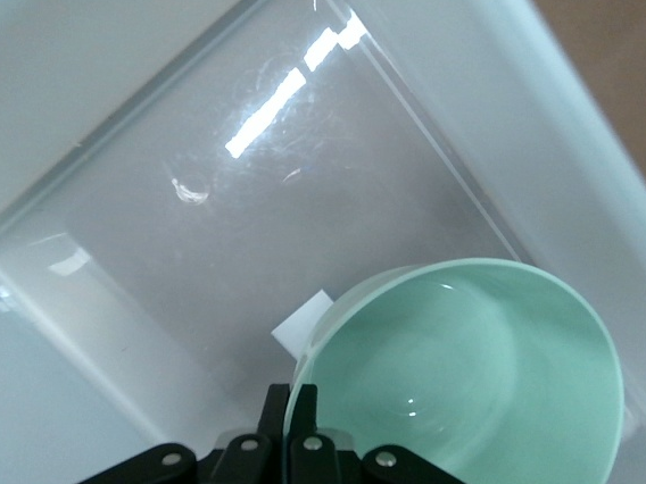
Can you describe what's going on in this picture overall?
A black gripper is at the rim of a round, pale green container, seen from above. Beneath it is a shiny, scuffed plastic bin with light reflecting off its bottom, and a small white piece with a square corner peeks out from beside the container. A patch of brown surface shows in the top right corner.

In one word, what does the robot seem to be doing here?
Grasping

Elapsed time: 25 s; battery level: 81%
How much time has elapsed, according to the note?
The elapsed time is 25 s.

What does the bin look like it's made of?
Smooth, shiny plastic

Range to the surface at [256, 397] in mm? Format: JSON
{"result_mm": 235}

